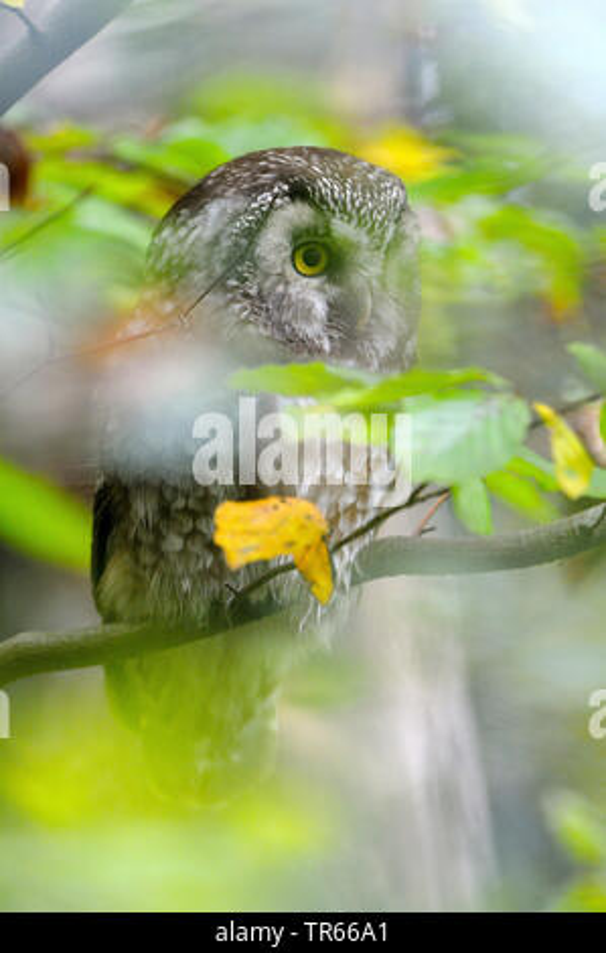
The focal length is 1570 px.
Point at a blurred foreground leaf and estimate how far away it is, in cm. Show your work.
Location: (465, 434)
Edges: (412, 449), (529, 418)
Size in the image = sqrt((529 - 412)**2 + (449 - 418)**2) = 121 px
True size ~ 3.5 cm
Depth = focal length * true size / size in the image = 1570 * 3.5 / 121 = 45.4 cm
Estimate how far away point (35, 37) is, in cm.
54.0
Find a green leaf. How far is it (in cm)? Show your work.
Location: (353, 384)
Edges: (230, 382), (503, 382)
Size in the image = 503 - 230 = 273 px
True size ~ 8.1 cm
Depth = focal length * true size / size in the image = 1570 * 8.1 / 273 = 46.6 cm
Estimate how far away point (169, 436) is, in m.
0.628
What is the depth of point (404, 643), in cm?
85.4
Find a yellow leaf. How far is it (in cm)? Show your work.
Location: (276, 538)
Edges: (215, 511), (329, 558)
Size in the image = sqrt((329 - 215)**2 + (558 - 511)**2) = 123 px
True size ~ 4.0 cm
Depth = focal length * true size / size in the image = 1570 * 4.0 / 123 = 51.1 cm
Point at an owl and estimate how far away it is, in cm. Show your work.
Location: (173, 372)
Edges: (167, 791), (300, 153)
Size in the image = sqrt((300 - 167)**2 + (791 - 153)**2) = 652 px
True size ~ 27.0 cm
Depth = focal length * true size / size in the image = 1570 * 27.0 / 652 = 65.0 cm
